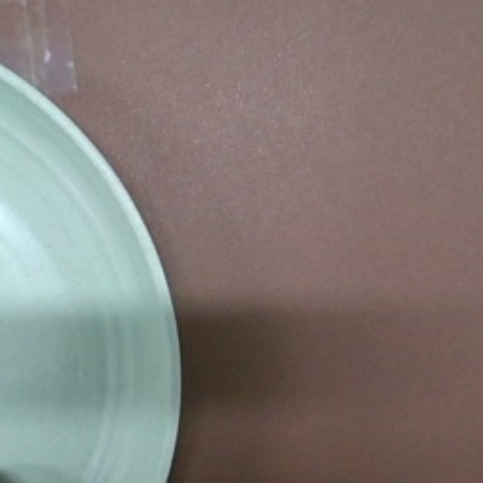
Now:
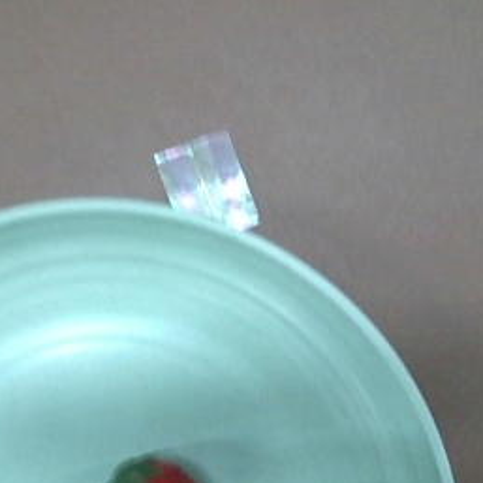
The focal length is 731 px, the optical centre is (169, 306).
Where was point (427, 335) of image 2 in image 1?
[210, 249]
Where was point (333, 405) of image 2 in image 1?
[96, 291]
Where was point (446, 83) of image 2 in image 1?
[295, 3]
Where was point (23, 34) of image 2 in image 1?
out of view
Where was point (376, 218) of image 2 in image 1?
[191, 121]
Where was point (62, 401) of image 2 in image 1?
out of view
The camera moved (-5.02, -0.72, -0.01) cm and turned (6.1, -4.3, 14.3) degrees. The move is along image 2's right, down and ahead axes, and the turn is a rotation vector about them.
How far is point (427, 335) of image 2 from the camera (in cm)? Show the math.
Same point in image 1: (210, 249)
Lens distortion: small
Corrected for the turn = (210, 249) rotated by (-6.1, 4.3, -14.3) degrees = (259, 311)
Parallax in x = 259 − 427 = -168 px
Pixels from centre = 259 − 169 = 90 px
Depth = (focal length × move right − pixels from centre × move ahead) ÷ parallax = (731 × (-5.02) − 90 × (-0.01)) ÷ (-168) = (-3669.62 − (-0.9)) ÷ (-168) = -3668.72 ÷ (-168) = 21.8 cm
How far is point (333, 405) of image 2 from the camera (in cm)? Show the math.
Same point in image 1: (96, 291)
Lens distortion: small
Corrected for the turn = (96, 291) rotated by (-6.1, 4.3, -14.3) degrees = (159, 380)
Parallax in x = 159 − 333 = -174 px
Pixels from centre = 159 − 169 = -10 px
Depth = (focal length × move right − pixels from centre × move ahead) ÷ parallax = (731 × (-5.02) − (-10) × (-0.01)) ÷ (-174) = (-3669.62 − 0.1) ÷ (-174) = -3669.72 ÷ (-174) = 21.1 cm
